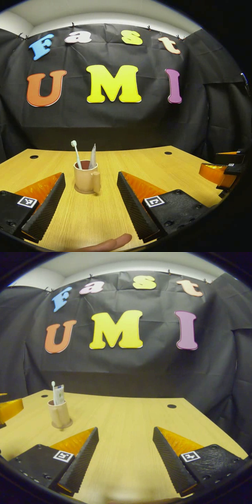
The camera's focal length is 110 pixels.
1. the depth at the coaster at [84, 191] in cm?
27.7 centimetres.
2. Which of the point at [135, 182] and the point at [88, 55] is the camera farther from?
The point at [88, 55].
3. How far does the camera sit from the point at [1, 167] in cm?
23.5 centimetres.
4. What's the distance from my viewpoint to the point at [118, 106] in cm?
68.2 centimetres.
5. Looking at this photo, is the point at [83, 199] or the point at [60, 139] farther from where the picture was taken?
The point at [60, 139].
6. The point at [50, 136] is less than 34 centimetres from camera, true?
No.
